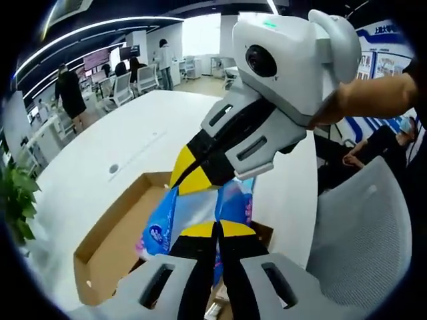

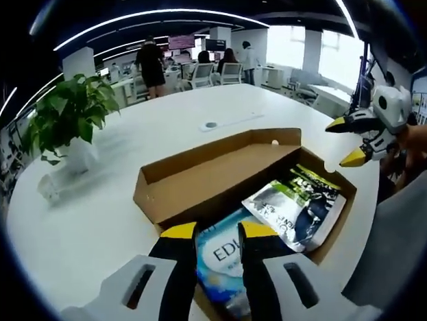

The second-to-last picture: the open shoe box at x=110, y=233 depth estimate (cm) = 21
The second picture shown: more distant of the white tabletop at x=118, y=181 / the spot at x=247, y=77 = spot at x=247, y=77
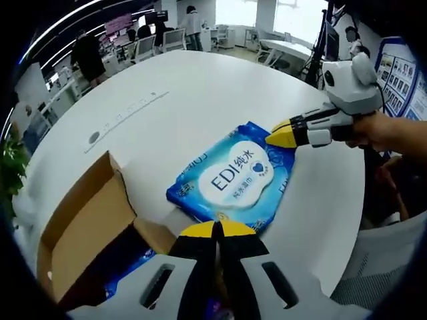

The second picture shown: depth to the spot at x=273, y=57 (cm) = 406
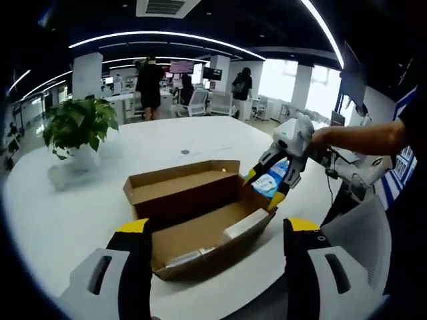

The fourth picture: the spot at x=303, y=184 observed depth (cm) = 53
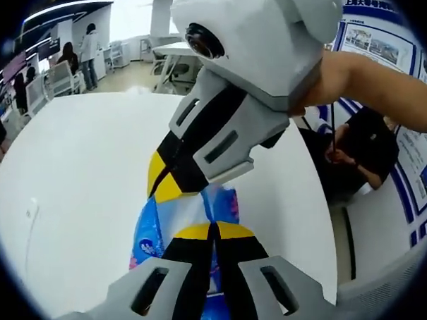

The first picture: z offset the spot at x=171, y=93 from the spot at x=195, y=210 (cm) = 76
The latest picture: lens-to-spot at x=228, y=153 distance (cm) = 9
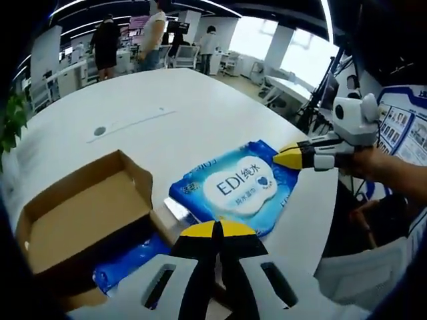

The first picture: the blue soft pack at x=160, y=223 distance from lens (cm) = 11
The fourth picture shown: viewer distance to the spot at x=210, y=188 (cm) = 35
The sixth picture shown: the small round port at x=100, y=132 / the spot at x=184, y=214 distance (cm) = 32
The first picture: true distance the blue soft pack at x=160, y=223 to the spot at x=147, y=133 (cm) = 50
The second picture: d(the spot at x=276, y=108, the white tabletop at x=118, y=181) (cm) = 73
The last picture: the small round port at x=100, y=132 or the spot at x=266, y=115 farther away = spot at x=266, y=115
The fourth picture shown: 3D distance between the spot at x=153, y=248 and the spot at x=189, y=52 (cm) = 733
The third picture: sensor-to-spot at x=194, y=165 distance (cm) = 17
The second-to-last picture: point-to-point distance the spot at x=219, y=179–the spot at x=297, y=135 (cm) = 37
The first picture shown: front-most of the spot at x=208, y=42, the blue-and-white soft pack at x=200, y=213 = blue-and-white soft pack at x=200, y=213
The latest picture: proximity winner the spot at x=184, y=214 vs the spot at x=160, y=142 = spot at x=184, y=214
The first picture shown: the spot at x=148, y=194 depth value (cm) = 30
